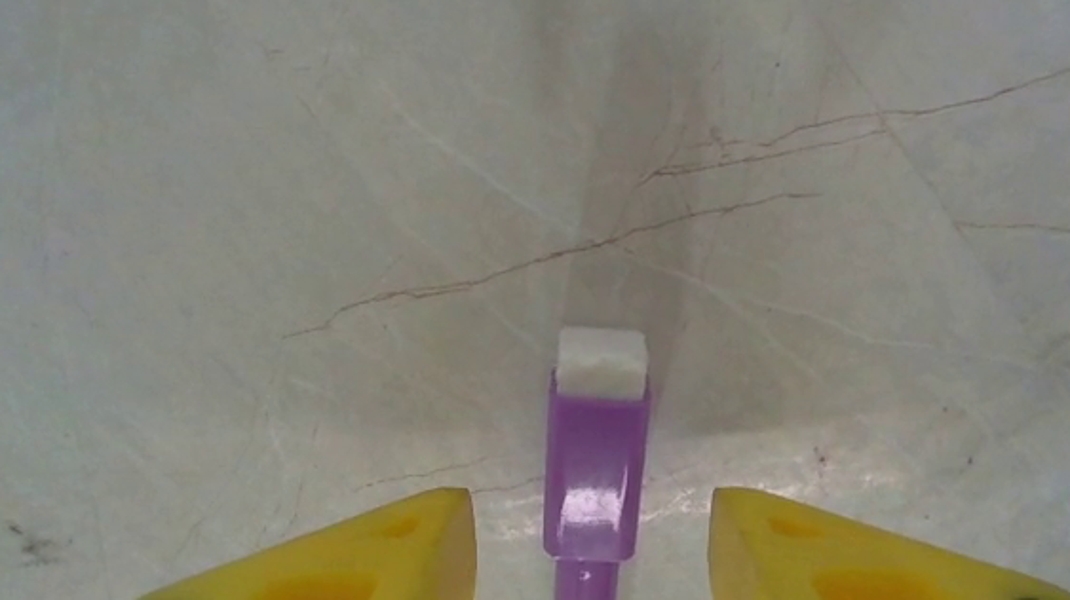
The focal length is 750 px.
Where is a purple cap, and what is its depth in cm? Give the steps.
Location: (593, 433)
Edges: (547, 496), (639, 505)
Apparent size = sqrt((639 - 547)**2 + (505 - 496)**2) = 92 px
Physical size ~ 1.2 cm
Depth = focal length * physical size / apparent size = 750 * 1.2 / 92 = 9.8 cm
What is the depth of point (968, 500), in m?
0.11
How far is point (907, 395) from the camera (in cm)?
10.3
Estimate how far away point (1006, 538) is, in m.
0.11
